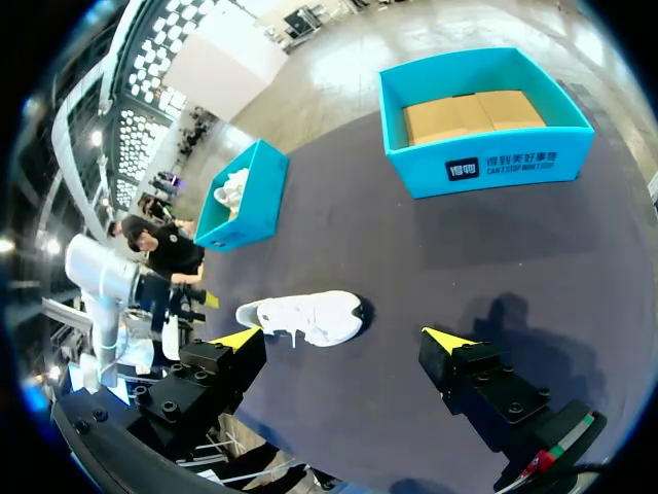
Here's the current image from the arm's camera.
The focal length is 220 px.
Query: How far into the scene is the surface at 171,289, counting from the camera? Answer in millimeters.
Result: 338 mm, roughly.
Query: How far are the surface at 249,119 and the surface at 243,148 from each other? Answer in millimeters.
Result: Close to 1162 mm.
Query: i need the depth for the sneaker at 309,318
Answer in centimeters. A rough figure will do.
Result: I'd estimate 38 cm.
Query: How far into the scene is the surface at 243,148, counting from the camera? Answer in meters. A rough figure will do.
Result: It's about 3.23 m away.
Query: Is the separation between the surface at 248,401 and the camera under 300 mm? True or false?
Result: false
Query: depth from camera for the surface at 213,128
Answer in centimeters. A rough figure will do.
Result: Looks like 562 cm.
